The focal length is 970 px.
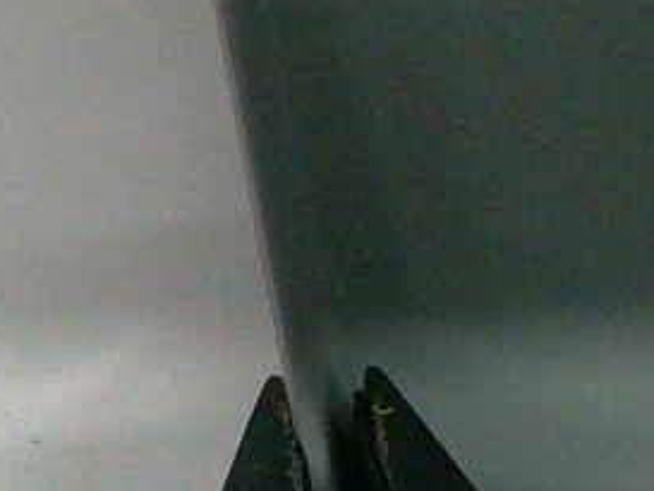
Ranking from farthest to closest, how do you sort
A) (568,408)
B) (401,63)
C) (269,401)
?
(401,63) → (568,408) → (269,401)

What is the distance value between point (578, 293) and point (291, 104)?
4.3 centimetres

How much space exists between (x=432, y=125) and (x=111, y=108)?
0.053m

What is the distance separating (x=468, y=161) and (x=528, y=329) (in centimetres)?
2.4

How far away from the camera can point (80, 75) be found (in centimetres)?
15.3

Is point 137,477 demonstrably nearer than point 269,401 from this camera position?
No

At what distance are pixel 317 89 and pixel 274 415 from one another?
0.055m

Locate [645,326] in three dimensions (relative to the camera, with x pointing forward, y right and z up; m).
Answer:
(0.119, 0.037, -0.009)

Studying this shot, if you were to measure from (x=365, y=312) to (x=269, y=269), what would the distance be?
0.012 meters

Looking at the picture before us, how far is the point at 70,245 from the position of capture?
138mm

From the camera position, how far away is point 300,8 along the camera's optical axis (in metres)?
0.135

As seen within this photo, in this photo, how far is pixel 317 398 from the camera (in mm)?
98

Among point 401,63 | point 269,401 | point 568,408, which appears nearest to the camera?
point 269,401

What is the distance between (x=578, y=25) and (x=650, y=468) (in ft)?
0.216

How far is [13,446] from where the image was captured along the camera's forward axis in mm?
124

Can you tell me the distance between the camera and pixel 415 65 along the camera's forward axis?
134mm

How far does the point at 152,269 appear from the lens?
0.448ft

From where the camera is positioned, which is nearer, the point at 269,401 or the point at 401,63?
the point at 269,401

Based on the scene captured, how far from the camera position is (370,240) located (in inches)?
4.68

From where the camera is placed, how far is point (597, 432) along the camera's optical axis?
0.110 meters

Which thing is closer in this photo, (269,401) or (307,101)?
(269,401)

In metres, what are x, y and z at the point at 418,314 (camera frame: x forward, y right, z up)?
(0.114, 0.010, -0.008)

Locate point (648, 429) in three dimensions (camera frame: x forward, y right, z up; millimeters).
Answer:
(112, 35, -20)
